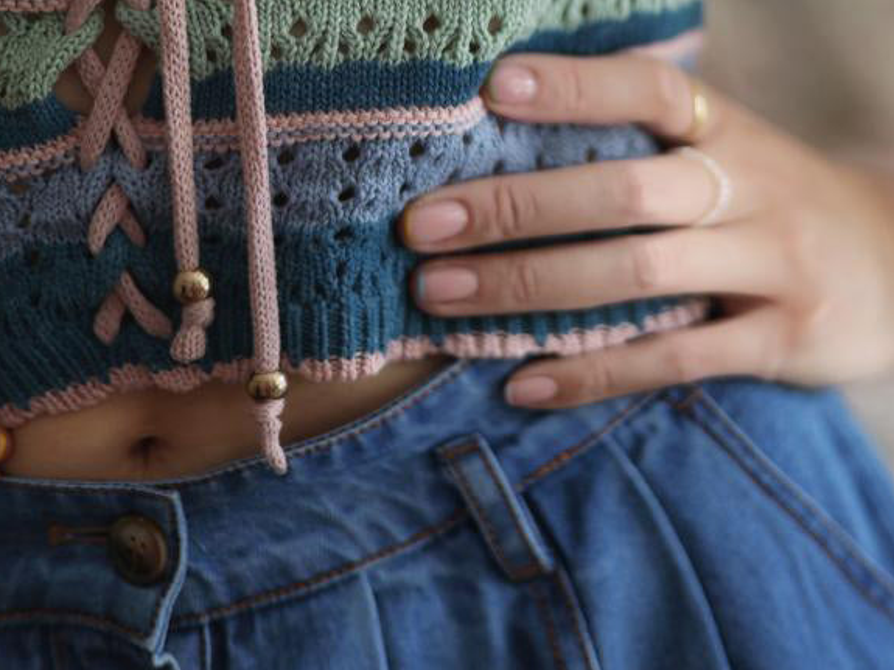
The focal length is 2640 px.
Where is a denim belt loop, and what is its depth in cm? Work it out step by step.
Pixel: (496, 507)
Edges: (454, 437), (537, 574)
Apparent span = √((537 − 454)² + (574 − 437)²) = 160 px
Physical span ≈ 4.5 cm
Distance = focal length × physical span / apparent span = 2640 × 4.5 / 160 = 74.2 cm
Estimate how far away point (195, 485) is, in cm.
73.5
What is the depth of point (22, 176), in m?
0.727
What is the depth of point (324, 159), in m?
0.724
